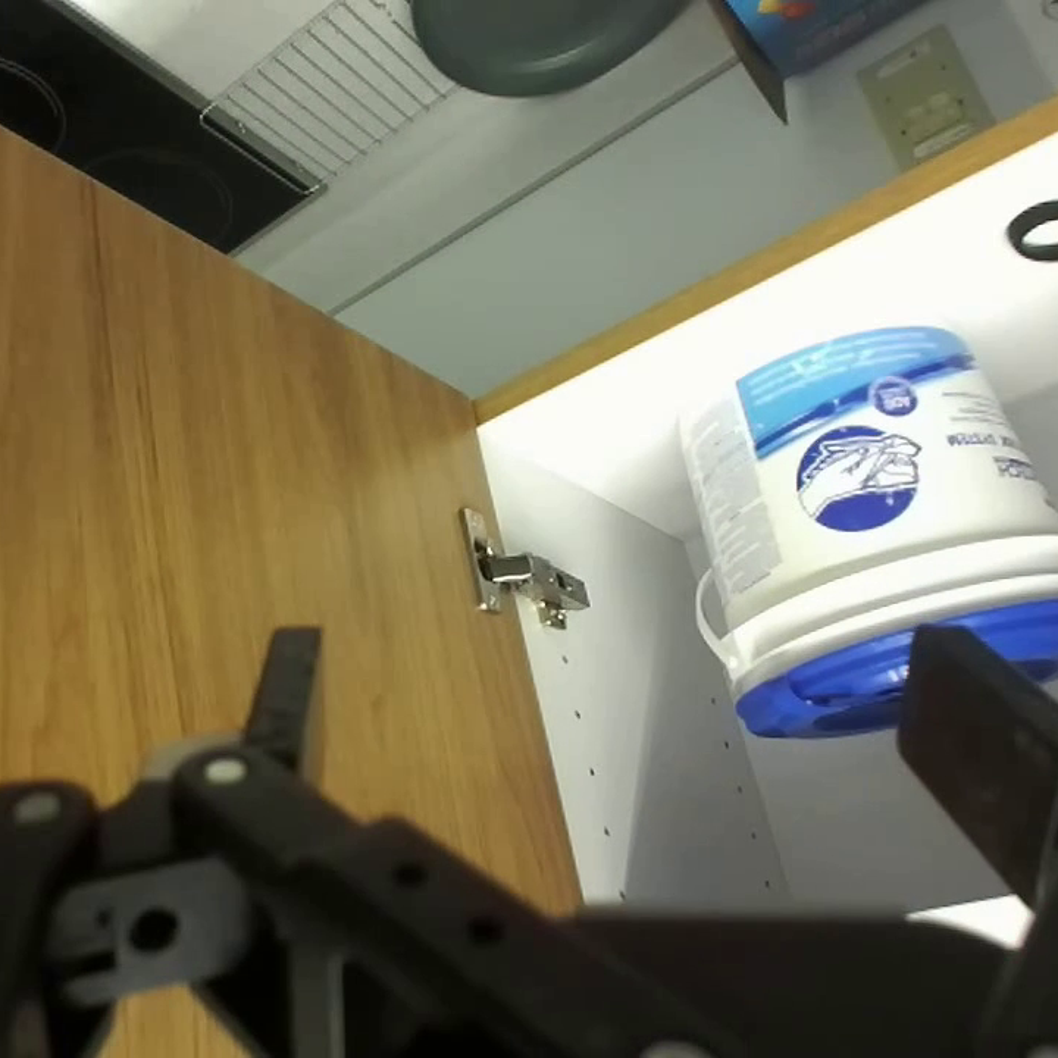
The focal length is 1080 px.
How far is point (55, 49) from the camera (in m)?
0.910
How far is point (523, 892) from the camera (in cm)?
48.8
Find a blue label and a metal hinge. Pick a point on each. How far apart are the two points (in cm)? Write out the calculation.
Blue label: pixel (807, 387), depth ≈ 59.2 cm
Metal hinge: pixel (526, 575), depth ≈ 56.8 cm
Difference in the image plane ≈ 18.7 cm
Depth difference = 59.2 - 56.8 = 2.4 cm
Distance = √(difference in the image plane² + depth difference²) = √(18.7² + 2.4²) = 18.9 cm
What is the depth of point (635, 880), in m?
0.578
